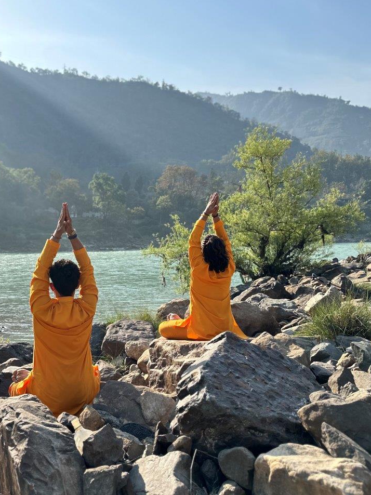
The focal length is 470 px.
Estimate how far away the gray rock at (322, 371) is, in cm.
394.3
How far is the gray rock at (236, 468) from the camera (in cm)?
251.6
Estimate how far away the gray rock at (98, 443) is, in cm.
262.9
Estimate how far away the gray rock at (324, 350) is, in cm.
456.6
